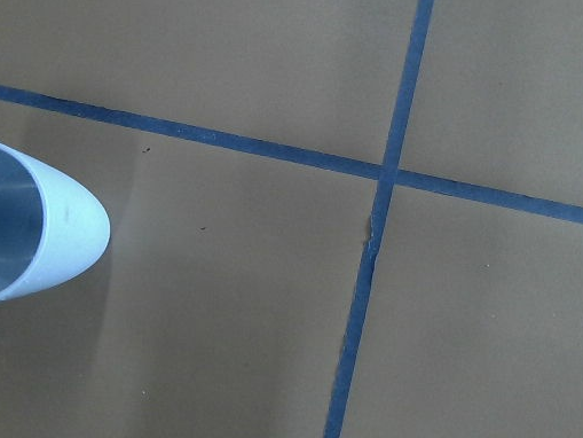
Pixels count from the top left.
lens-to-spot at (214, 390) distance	34.2 cm.
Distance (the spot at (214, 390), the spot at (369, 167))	17.3 cm.
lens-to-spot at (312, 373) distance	33.9 cm.
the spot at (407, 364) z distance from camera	33.5 cm.
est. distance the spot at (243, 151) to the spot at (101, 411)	19.1 cm.
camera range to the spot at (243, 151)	34.7 cm.
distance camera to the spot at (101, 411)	34.6 cm.
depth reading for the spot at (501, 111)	33.7 cm.
